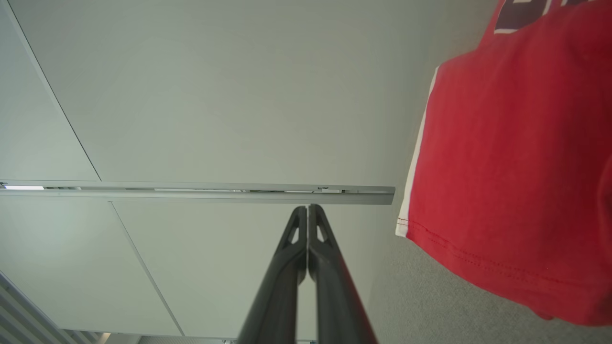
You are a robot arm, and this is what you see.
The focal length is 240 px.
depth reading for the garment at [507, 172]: 12.1 centimetres
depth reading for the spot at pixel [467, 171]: 14.6 centimetres
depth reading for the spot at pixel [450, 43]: 28.9 centimetres
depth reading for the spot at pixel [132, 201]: 81.4 centimetres
